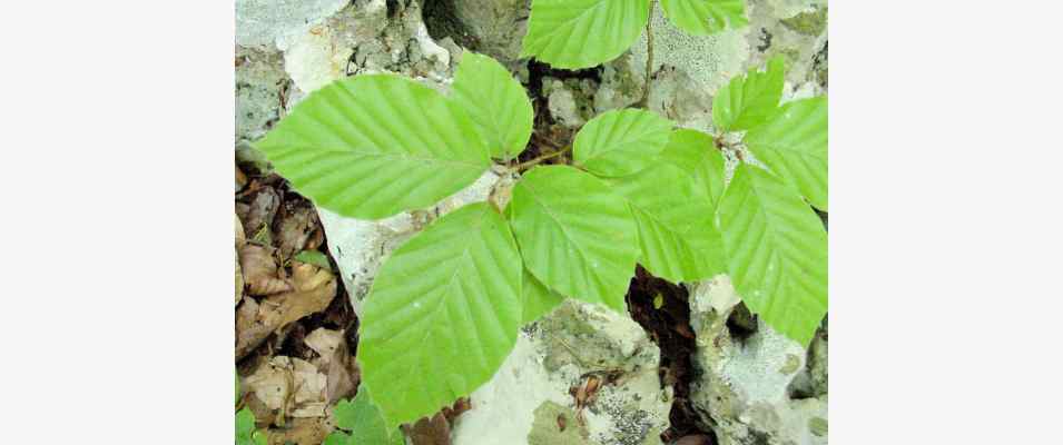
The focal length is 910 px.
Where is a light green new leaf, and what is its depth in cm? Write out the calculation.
Pixel: (376, 146)
Edges: (256, 144), (485, 148)
Span in the image = sqrt((485 - 256)^2 + (148 - 144)^2) = 229 px
Real span: about 7.0 cm
Depth = focal length * real span / span in the image = 910 * 7.0 / 229 = 27.8 cm
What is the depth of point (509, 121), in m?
0.288
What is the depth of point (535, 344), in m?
0.312
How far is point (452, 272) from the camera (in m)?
0.274
